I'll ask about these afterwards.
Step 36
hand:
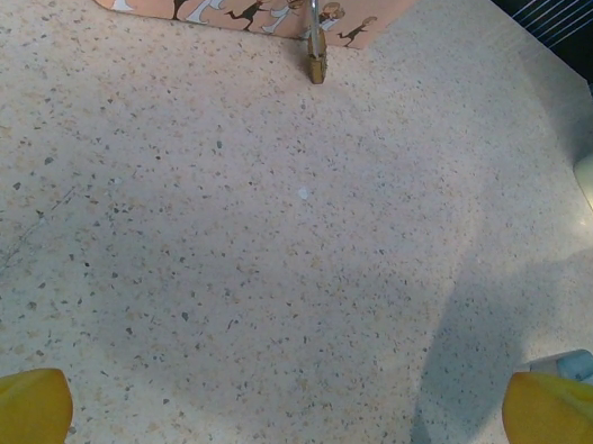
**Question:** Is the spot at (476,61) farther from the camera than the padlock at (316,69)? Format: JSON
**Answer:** {"estimate": true}

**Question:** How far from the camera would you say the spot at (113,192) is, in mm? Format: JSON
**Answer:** {"estimate_mm": 212}

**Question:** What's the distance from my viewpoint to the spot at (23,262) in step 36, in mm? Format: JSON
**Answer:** {"estimate_mm": 178}

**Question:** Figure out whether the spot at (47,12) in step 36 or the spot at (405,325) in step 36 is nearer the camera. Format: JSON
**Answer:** {"estimate": "spot at (47,12) in step 36"}

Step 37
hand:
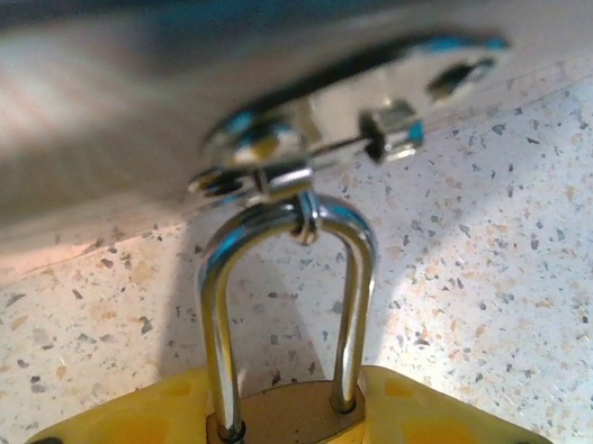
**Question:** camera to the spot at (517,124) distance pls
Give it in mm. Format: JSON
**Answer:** {"estimate_mm": 131}

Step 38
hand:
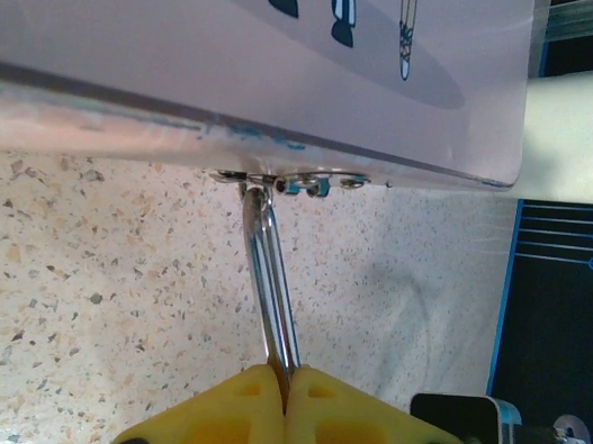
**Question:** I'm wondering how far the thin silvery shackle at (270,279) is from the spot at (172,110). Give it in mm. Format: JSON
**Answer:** {"estimate_mm": 47}

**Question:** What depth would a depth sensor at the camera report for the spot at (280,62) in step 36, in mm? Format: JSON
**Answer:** {"estimate_mm": 322}

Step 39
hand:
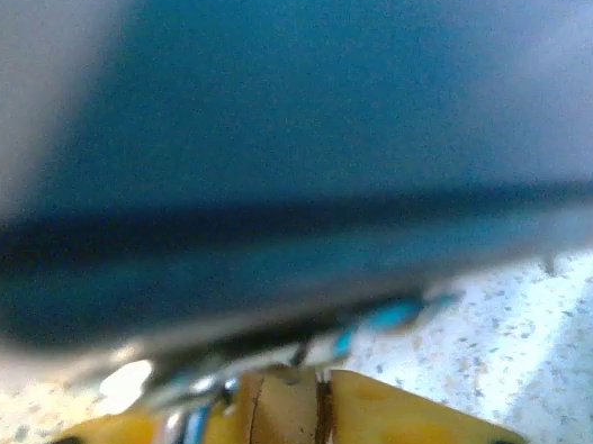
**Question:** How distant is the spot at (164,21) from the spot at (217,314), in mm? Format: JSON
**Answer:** {"estimate_mm": 69}

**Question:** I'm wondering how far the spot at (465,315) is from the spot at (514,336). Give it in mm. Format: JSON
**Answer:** {"estimate_mm": 24}

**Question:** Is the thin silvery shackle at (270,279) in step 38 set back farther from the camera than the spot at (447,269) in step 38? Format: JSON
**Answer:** {"estimate": false}

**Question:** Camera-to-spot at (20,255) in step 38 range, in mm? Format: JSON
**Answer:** {"estimate_mm": 111}

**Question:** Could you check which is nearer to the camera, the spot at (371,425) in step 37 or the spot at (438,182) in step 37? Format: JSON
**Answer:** {"estimate": "spot at (371,425) in step 37"}

